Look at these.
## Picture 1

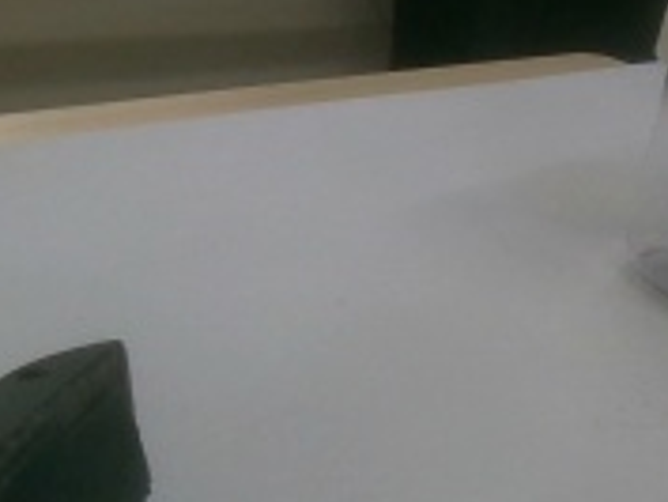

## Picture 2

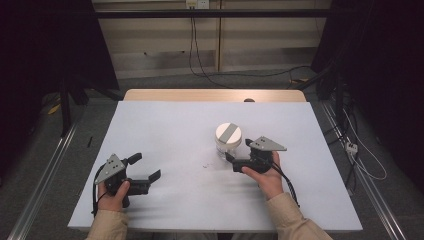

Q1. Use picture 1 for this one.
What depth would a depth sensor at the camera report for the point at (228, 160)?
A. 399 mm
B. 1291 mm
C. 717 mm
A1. A. 399 mm

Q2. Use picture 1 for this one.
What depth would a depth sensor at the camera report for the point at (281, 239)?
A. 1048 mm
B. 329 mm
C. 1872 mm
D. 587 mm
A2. B. 329 mm

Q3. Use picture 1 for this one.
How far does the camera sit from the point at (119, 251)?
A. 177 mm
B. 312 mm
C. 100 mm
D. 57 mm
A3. B. 312 mm

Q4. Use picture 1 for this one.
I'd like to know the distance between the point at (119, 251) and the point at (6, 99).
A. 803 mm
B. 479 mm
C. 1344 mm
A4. C. 1344 mm

